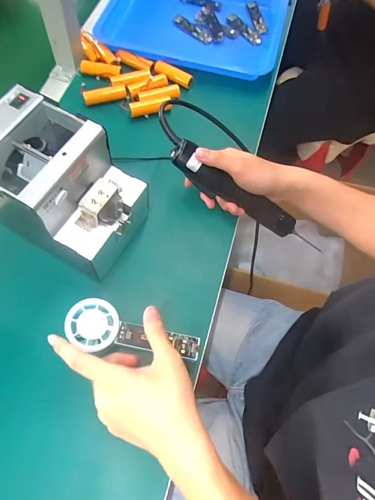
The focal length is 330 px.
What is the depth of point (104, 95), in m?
0.555
